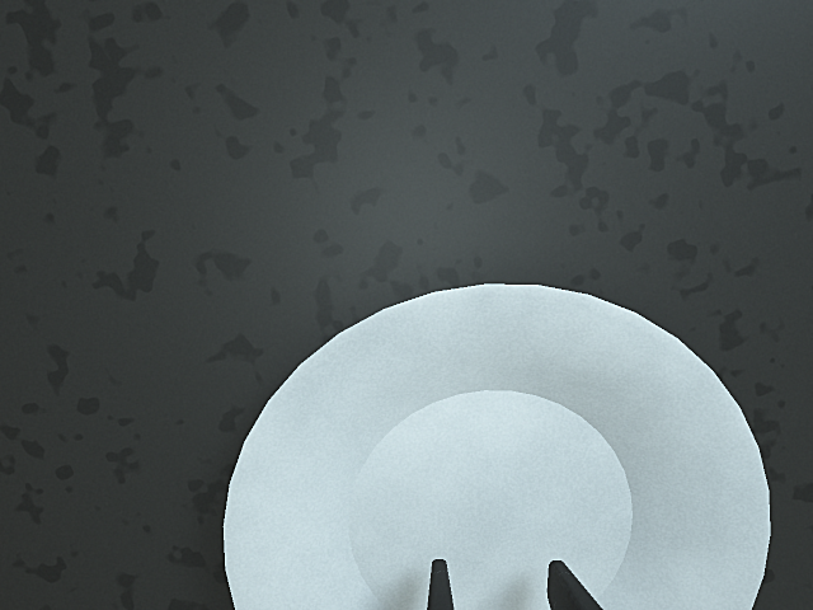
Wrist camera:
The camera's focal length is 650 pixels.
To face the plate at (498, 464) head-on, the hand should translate 0.1 cm to the right and 2.9 cm up.
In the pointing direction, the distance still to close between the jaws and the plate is 0.9 cm.
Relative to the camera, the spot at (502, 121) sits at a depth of 16.6 cm.
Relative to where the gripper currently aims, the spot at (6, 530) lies 14.1 cm to the left and 0.7 cm up.
